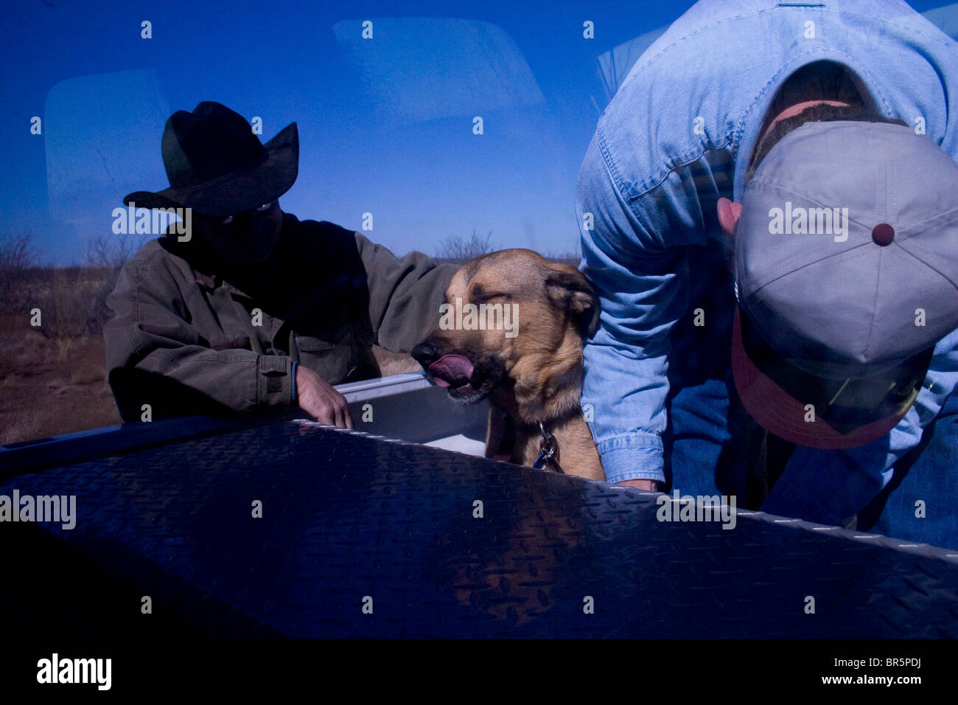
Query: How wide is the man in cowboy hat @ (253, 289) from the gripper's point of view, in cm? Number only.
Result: 55.8
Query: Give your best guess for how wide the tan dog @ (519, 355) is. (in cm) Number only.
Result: 30.0
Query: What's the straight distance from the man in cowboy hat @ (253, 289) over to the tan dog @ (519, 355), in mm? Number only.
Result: 534
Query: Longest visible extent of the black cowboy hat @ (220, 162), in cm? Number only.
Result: 32.6
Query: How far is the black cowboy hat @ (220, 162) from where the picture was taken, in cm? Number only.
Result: 145.7
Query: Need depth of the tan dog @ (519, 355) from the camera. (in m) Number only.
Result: 1.403
